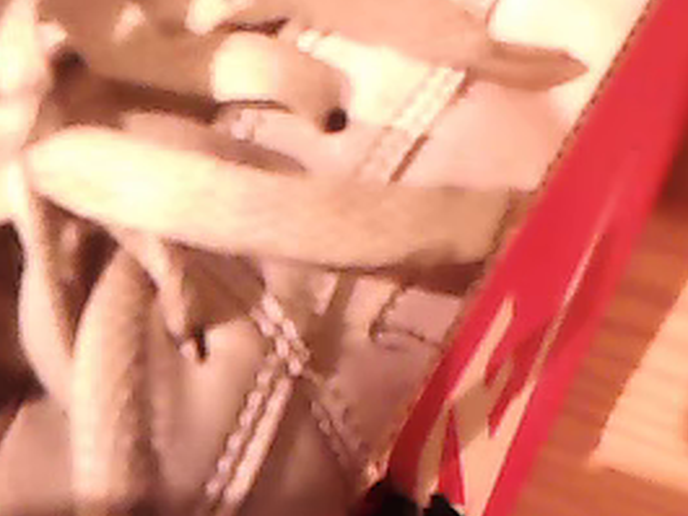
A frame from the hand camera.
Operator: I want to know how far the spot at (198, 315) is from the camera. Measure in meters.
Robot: 0.151 meters
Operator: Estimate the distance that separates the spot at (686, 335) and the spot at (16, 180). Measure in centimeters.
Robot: 11.5 centimeters
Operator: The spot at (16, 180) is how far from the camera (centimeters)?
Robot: 15.2 centimeters
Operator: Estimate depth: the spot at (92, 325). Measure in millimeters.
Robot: 148 millimeters
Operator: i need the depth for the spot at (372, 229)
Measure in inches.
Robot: 6.0 inches
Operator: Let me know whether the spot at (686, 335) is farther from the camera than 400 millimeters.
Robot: no
